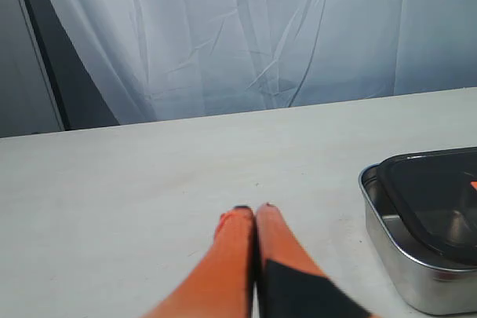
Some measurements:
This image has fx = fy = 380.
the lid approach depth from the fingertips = 25.0 centimetres
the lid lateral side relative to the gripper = right
